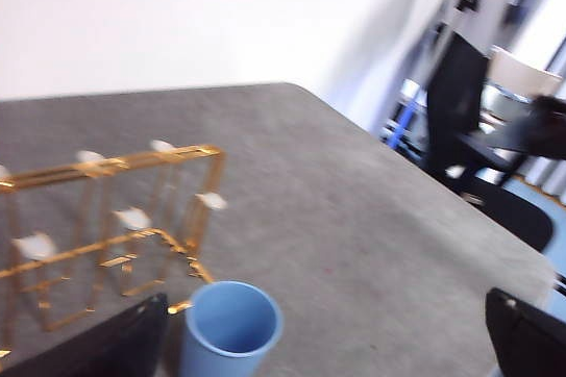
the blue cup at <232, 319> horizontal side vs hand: left
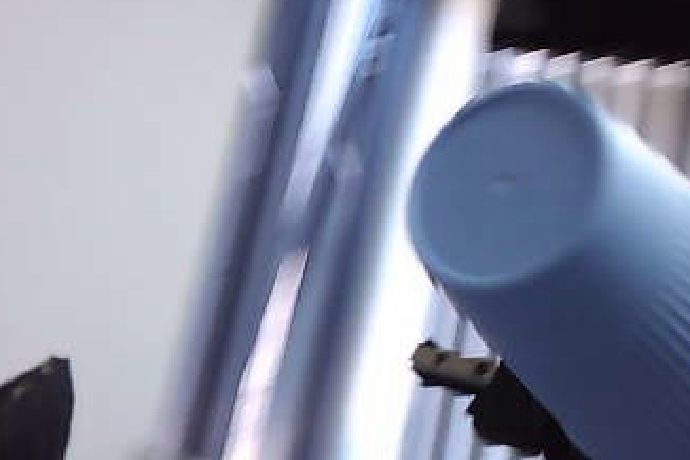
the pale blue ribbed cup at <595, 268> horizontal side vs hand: right
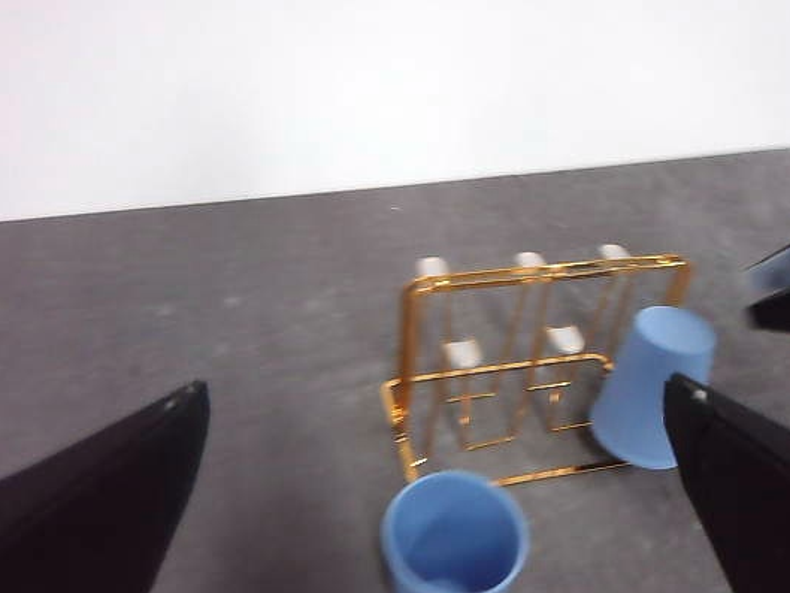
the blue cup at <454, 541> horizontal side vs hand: right
